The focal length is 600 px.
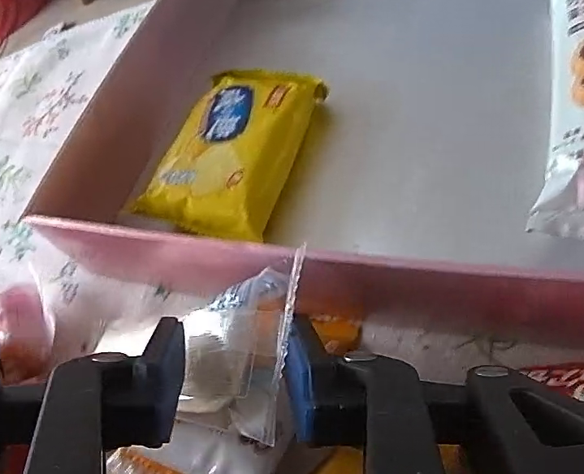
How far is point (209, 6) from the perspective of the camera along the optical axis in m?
0.315

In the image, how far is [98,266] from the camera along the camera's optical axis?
24.4cm

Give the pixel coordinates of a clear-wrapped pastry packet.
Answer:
(235, 356)

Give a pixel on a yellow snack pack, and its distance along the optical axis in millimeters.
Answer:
(235, 152), 230 millimeters

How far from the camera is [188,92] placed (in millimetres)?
302

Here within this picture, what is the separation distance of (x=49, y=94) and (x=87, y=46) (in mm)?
44

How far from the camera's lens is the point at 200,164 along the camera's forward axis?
0.762 feet

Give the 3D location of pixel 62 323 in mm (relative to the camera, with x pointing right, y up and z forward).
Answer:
(-99, -39, 250)

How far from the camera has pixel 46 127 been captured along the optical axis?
34.7cm

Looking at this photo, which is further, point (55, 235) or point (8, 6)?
point (8, 6)

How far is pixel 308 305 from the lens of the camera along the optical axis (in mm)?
198

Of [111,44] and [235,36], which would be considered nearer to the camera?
[235,36]

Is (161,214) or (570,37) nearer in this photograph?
(570,37)

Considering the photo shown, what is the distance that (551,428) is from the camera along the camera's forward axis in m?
0.078

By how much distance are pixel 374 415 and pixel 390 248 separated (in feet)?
0.433

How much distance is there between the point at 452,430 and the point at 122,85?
0.759 ft

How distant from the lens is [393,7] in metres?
0.280

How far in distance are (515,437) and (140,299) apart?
0.191 meters

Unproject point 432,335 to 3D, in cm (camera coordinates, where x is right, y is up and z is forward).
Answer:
(4.4, -3.1, 18.6)
